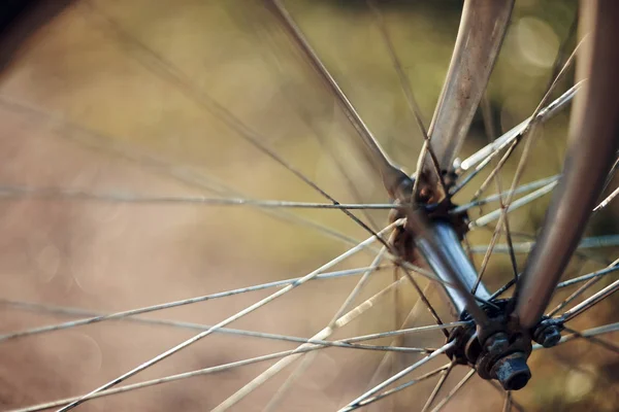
[request] How much is the width of the metal bolt at (512,371) (millimetres)? Roughly is fine.
[reply] 15 mm
[request] The chrome metal part at (448,263) and the metal bolt at (512,371): distance (millimetres)? Roughly is fine.
[reply] 50 mm
[request] Estimate the distance between the camera and the chrome metal part at (448,263). Measure in millimetres. Roughly is fine.
[reply] 333 mm
